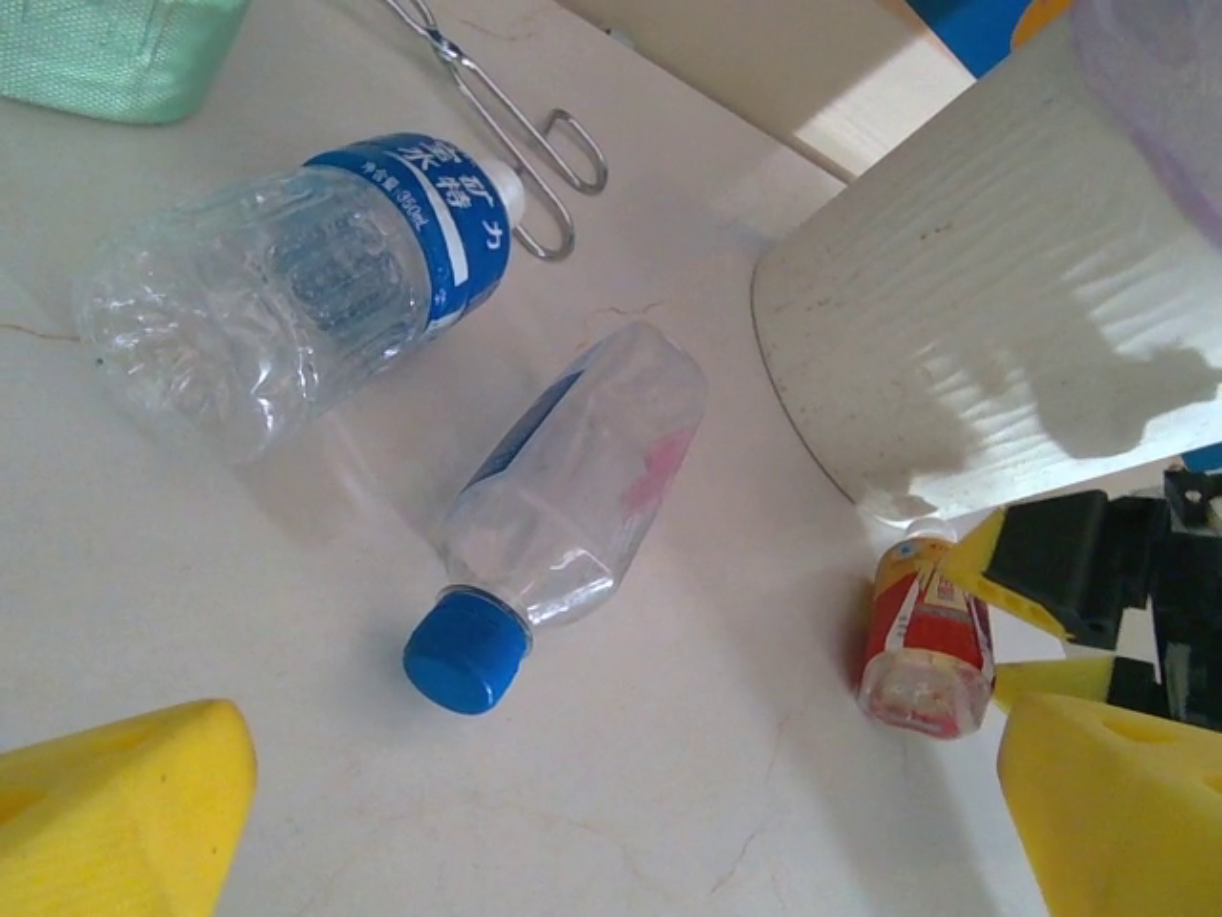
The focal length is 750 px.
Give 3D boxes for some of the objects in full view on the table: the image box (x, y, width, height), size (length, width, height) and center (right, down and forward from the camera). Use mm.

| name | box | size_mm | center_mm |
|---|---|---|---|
| clear plastic bottle | [76, 134, 447, 328] | [151, 57, 63] | [-77, -57, 236] |
| clear plastic bottle | [405, 323, 301, 391] | [155, 54, 51] | [-22, 14, 258] |

